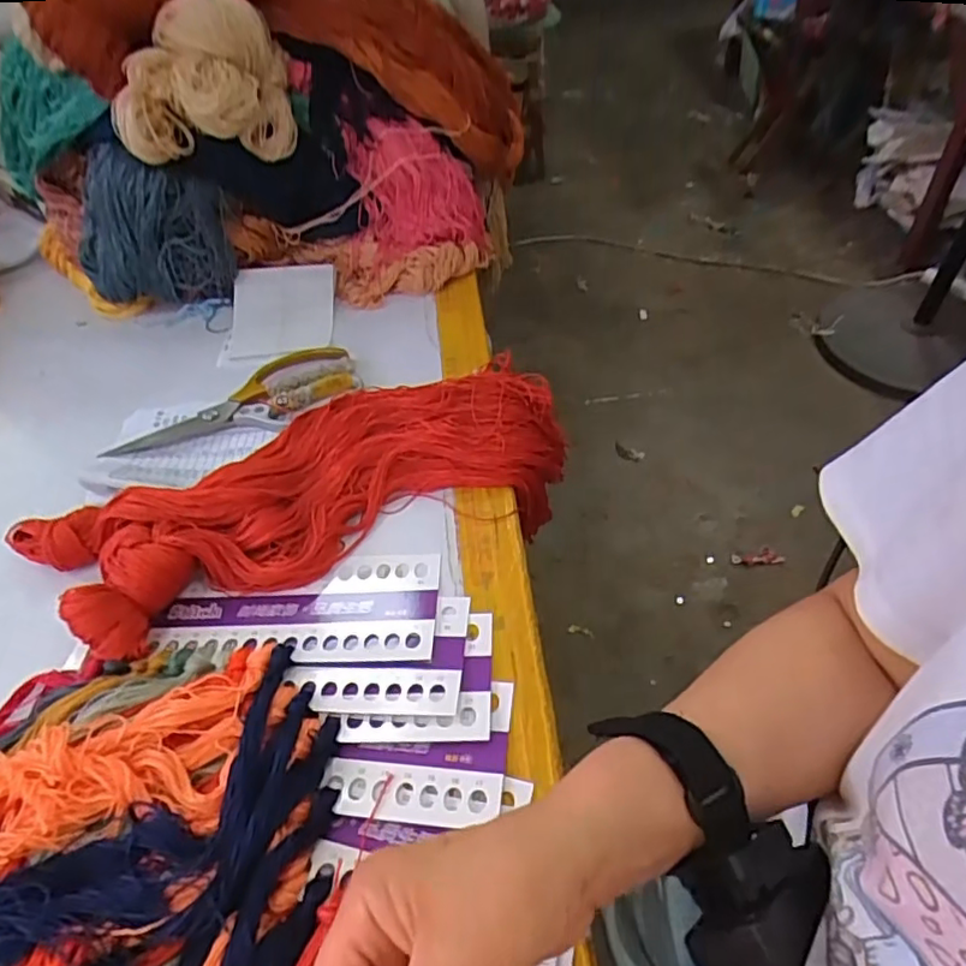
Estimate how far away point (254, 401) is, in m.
0.573
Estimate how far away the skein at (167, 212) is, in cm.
68.4
